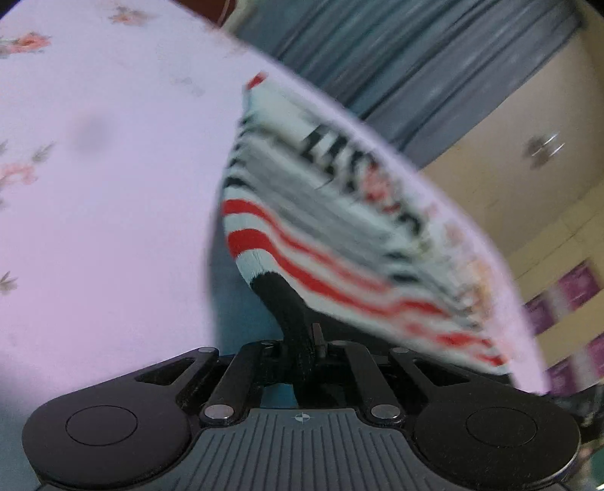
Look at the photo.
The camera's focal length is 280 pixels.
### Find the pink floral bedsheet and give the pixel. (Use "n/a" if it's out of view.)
column 94, row 170

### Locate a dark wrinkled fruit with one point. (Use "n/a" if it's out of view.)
n/a

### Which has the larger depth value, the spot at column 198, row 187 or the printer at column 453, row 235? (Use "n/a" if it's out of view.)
n/a

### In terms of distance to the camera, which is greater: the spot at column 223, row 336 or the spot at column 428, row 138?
The spot at column 428, row 138.

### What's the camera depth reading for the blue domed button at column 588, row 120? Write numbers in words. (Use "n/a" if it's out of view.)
n/a

